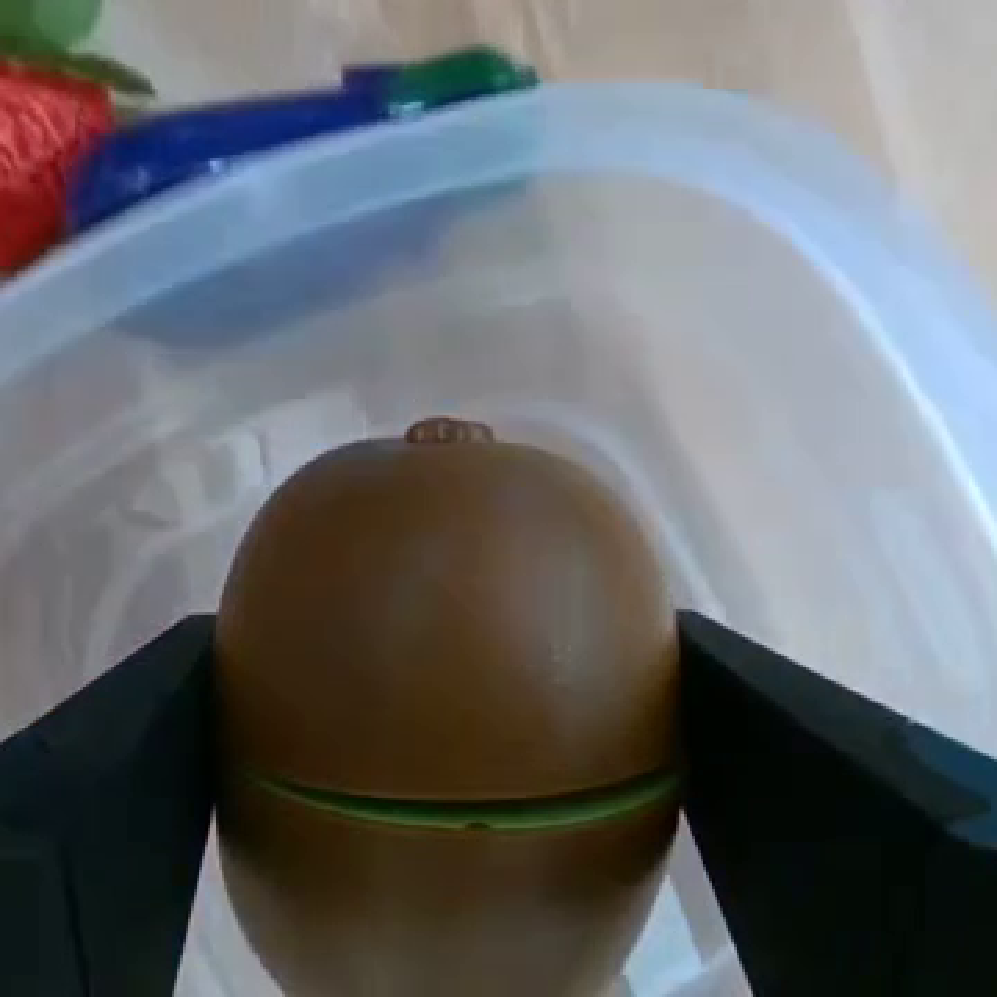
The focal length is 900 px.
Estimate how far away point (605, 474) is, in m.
0.154
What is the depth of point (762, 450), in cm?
15.2
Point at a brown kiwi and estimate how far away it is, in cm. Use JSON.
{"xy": [450, 679], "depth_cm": 8.1}
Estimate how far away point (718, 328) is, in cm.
15.4
